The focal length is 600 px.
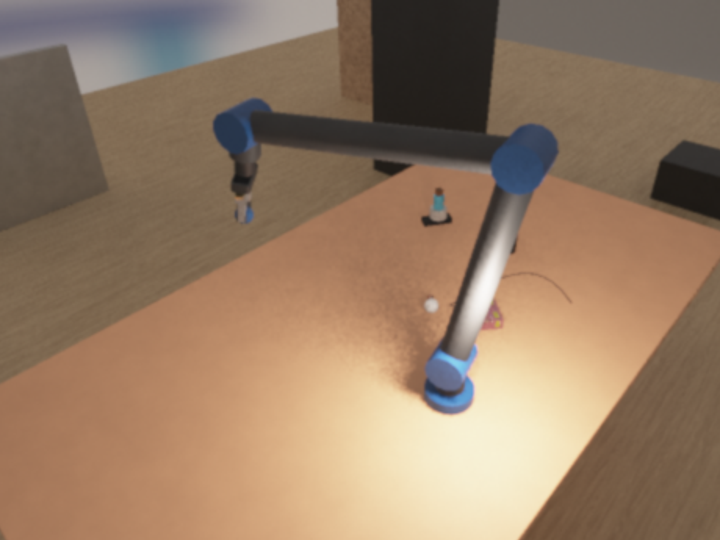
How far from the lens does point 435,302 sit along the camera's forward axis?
5.183ft

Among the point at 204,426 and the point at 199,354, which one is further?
the point at 199,354

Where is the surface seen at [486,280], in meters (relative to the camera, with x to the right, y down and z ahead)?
(0.233, 0.020, 1.097)

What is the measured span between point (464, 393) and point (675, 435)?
45.61 inches

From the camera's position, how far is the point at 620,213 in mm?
1990

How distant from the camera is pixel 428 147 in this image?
3.298 feet

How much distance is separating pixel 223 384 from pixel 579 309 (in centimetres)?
94.0

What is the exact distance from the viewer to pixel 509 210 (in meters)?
0.993

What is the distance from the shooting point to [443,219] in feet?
6.379

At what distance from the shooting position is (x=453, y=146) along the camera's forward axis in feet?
3.232

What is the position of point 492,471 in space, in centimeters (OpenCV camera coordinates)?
(26.4, 40.1, 119.5)

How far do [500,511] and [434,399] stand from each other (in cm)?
26.8

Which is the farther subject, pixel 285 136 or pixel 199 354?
pixel 199 354

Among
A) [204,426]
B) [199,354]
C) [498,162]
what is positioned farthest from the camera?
[199,354]

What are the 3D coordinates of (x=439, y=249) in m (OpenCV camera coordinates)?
(0.246, -0.064, 1.843)

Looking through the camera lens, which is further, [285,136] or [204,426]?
[204,426]

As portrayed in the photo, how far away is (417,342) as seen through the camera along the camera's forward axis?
150.9cm

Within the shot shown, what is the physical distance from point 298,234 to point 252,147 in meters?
0.727

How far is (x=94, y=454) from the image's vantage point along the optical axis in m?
1.268

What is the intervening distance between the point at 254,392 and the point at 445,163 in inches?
28.08

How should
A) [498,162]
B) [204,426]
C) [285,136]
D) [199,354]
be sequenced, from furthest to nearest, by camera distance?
[199,354] > [204,426] > [285,136] > [498,162]

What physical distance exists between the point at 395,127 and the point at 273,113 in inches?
10.53

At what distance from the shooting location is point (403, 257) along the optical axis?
181.4cm
